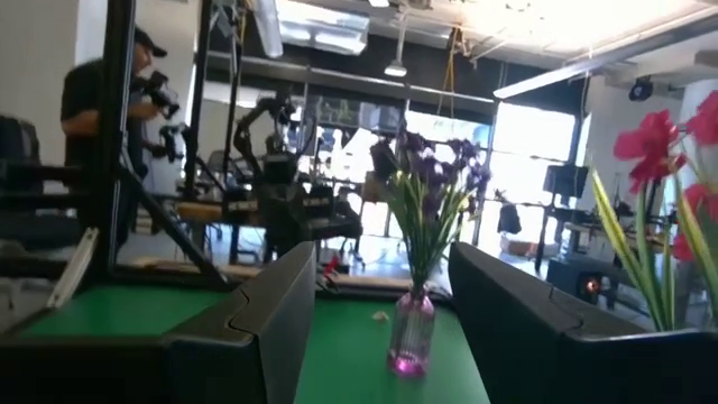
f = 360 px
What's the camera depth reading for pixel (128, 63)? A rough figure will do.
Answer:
0.7 m
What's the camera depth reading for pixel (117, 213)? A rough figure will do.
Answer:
0.7 m
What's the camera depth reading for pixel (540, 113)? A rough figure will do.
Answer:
4.5 m
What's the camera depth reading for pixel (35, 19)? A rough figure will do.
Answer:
2.7 m
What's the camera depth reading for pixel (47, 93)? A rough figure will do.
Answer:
2.7 m
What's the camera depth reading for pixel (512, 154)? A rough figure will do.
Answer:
4.5 m
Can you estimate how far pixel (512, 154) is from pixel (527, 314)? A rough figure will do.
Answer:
4.9 m
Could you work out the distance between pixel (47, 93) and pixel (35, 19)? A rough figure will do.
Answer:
0.5 m
